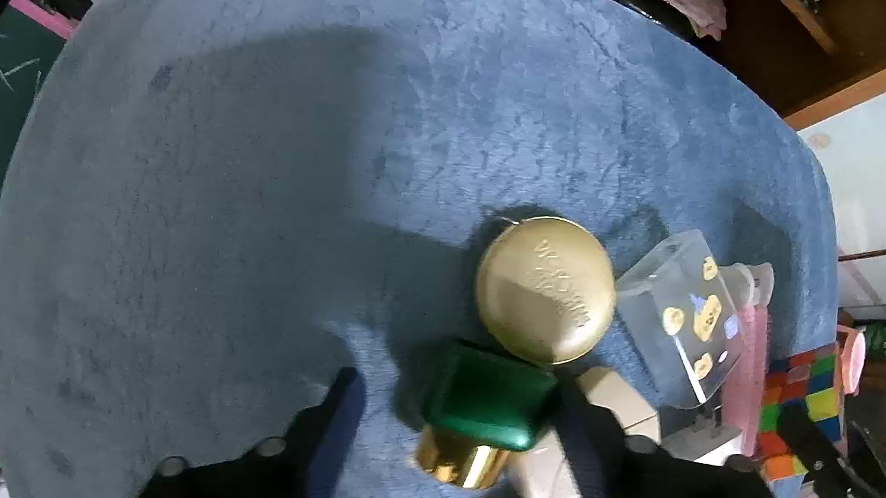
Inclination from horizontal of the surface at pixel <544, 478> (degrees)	2
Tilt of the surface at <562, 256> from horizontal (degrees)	1
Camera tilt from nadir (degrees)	11
